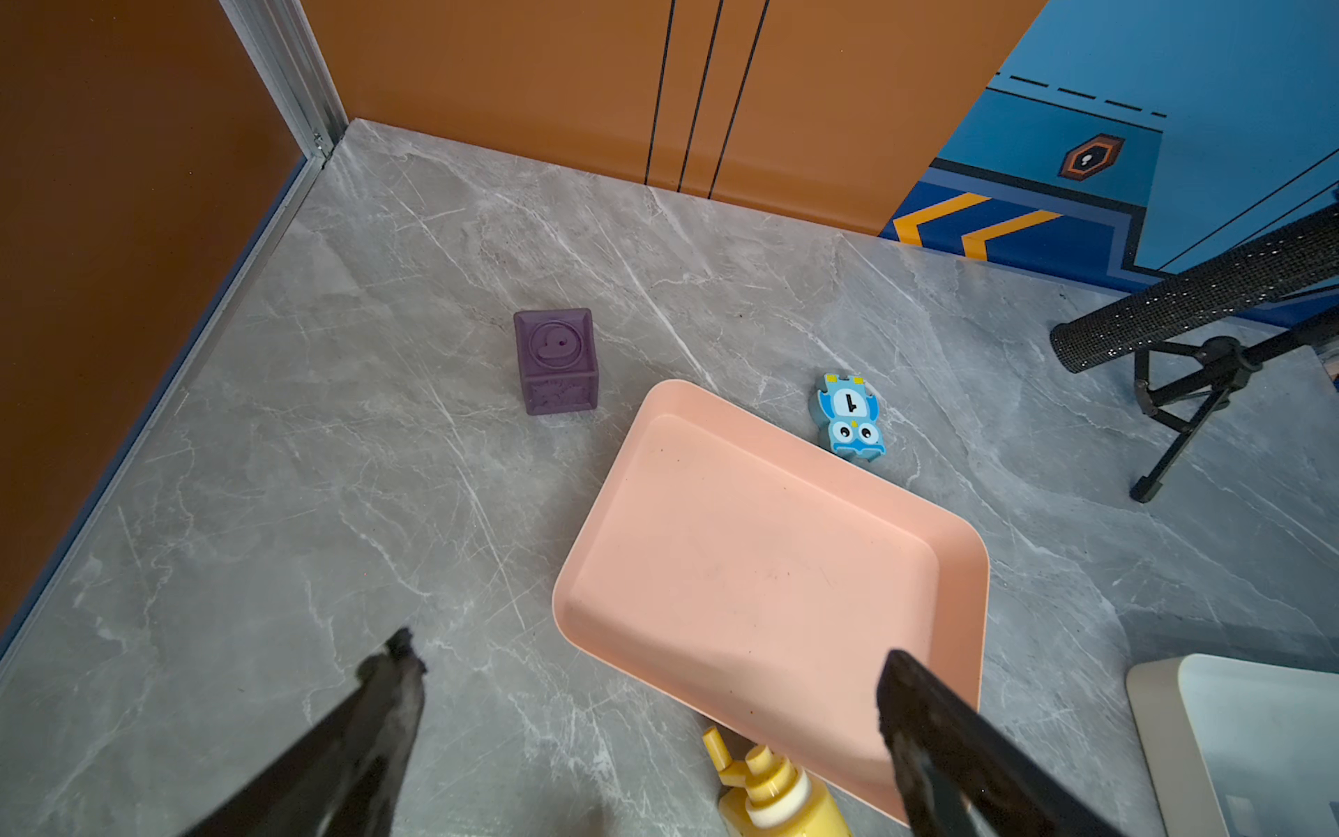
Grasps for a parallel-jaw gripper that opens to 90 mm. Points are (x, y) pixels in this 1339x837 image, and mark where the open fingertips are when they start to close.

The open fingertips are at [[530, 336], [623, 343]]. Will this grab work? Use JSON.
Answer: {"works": false, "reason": "finger_hits_object"}

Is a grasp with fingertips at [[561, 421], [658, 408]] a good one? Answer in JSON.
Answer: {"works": false, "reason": "misses"}

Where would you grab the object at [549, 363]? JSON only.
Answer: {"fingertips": [[507, 370], [607, 363]]}

